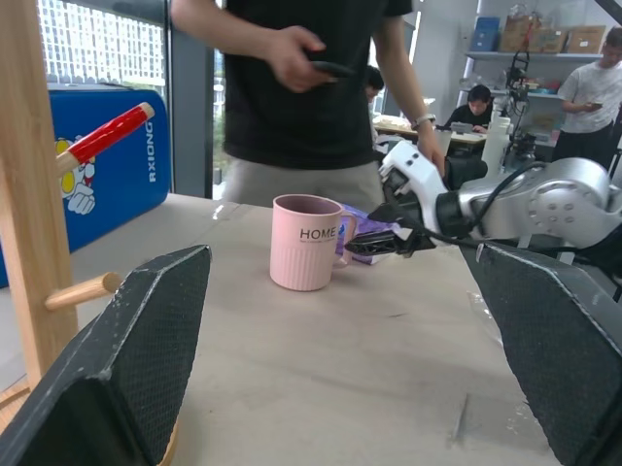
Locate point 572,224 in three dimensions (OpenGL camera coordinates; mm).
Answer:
(219, 9, -315)

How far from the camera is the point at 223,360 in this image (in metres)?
0.312

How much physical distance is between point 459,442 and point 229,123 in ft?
2.526

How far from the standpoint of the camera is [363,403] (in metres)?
0.285

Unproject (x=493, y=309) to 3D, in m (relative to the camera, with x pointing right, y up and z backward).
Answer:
(0.045, -0.018, -0.093)

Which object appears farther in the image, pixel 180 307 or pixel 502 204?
pixel 502 204

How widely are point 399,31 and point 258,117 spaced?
1.255ft

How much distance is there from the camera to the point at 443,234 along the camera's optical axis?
0.385m

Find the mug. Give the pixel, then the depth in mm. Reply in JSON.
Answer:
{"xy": [304, 243], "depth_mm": 404}

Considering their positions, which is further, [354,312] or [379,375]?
[354,312]

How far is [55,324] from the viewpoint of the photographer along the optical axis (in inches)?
7.43

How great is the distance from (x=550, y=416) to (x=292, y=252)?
0.345 metres

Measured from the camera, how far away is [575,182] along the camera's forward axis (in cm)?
30.5

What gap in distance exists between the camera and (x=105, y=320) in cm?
6.5

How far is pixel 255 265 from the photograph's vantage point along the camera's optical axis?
48.0 cm

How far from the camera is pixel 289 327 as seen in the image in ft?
1.200

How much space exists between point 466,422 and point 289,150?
686 mm

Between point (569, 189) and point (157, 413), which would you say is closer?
point (157, 413)
